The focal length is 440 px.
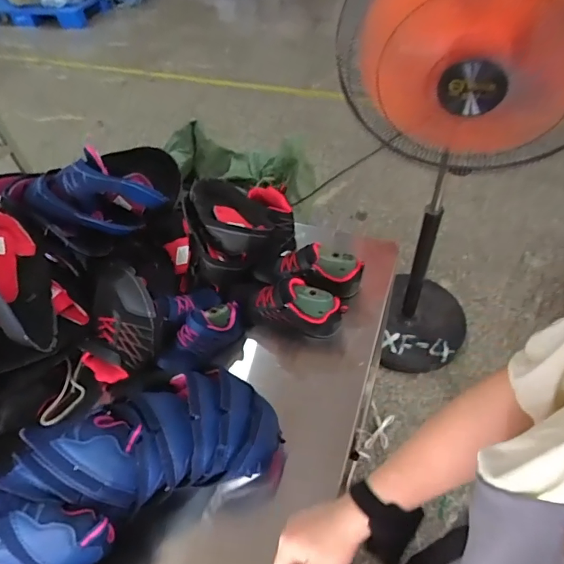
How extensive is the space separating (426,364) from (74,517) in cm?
126.2

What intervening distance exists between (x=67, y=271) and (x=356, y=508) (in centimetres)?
60.6

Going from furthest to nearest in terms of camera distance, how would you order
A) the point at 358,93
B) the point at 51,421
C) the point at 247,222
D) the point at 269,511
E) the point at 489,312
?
the point at 489,312 > the point at 358,93 > the point at 247,222 > the point at 51,421 > the point at 269,511

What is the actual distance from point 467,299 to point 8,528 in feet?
5.199

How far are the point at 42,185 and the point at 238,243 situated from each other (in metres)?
0.321

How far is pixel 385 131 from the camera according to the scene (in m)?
1.023

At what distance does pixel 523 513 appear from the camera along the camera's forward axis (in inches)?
10.01

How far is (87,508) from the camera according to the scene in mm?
463

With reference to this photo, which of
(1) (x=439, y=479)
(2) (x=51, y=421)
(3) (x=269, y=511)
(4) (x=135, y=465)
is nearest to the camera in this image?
(1) (x=439, y=479)

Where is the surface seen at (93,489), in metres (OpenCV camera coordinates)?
(-0.200, 0.220, 0.465)

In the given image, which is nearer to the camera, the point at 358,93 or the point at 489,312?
the point at 358,93

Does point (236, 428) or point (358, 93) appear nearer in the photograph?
point (236, 428)

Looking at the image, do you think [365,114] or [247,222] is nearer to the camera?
[247,222]

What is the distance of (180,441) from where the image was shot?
0.518 meters

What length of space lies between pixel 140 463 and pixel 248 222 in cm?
47.8

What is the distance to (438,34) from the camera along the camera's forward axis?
2.260ft

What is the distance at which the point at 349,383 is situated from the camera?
0.688 m

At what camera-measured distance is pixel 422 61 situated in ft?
2.359

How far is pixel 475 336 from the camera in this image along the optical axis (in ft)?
5.092

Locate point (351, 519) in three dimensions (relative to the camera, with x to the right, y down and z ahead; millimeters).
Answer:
(66, 228, 420)

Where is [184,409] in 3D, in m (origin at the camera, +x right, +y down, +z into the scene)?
(-0.120, 0.157, 0.542)

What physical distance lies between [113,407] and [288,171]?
1000mm

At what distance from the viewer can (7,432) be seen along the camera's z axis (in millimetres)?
646
